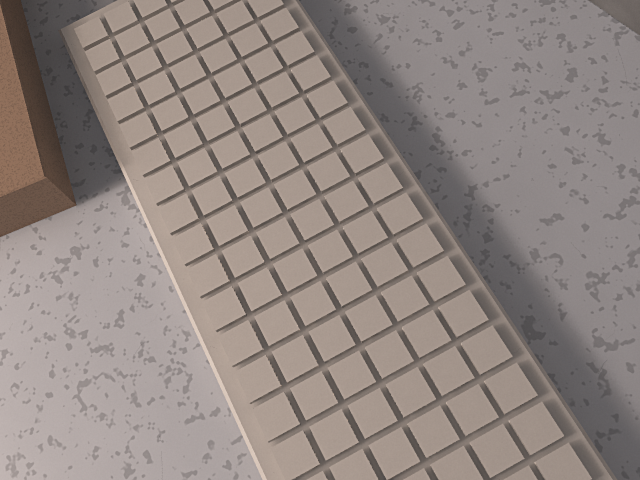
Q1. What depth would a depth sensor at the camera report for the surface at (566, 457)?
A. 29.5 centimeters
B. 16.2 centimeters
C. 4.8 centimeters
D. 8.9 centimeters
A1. A

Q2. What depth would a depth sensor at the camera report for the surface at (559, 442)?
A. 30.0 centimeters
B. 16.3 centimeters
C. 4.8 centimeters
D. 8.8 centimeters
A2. A

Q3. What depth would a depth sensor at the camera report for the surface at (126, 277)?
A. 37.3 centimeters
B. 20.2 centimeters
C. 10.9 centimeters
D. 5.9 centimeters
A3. A

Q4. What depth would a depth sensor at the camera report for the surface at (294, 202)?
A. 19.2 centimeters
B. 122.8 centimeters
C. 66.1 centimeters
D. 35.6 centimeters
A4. D

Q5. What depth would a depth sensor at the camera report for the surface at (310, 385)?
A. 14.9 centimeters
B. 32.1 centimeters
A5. B

